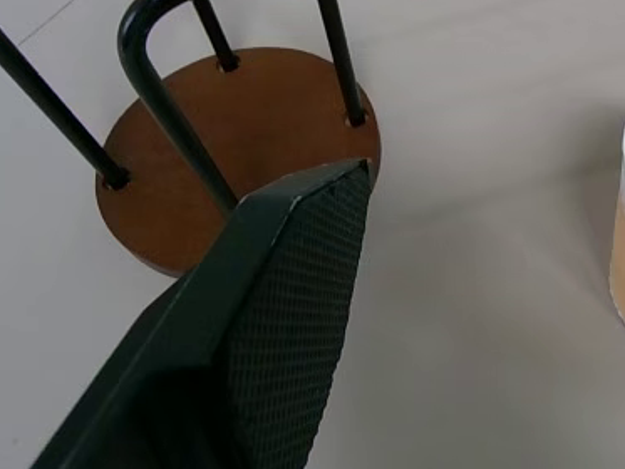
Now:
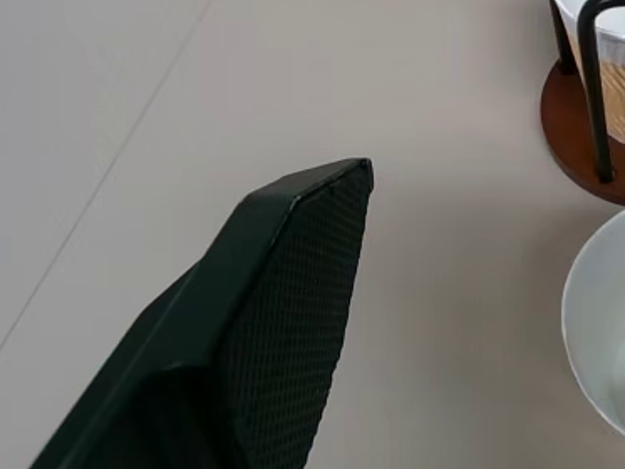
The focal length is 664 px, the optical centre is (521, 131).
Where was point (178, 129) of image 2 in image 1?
out of view
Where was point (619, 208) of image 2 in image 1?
out of view
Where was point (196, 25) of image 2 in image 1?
out of view
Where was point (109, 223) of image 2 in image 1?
[113, 6]
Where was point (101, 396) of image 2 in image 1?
on the gripper
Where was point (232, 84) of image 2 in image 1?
out of view
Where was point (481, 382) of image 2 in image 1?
[478, 243]
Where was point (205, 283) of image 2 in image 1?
on the gripper
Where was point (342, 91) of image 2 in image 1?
out of view
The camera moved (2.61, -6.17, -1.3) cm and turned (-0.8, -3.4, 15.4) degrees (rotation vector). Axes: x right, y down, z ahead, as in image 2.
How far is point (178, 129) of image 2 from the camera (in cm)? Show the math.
Match in image 1: out of view, so can't triangulate
Depth ≈ 36.8 cm
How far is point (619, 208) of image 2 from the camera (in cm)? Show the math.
Match in image 1: out of view, so can't triangulate
Depth ≈ 30.0 cm
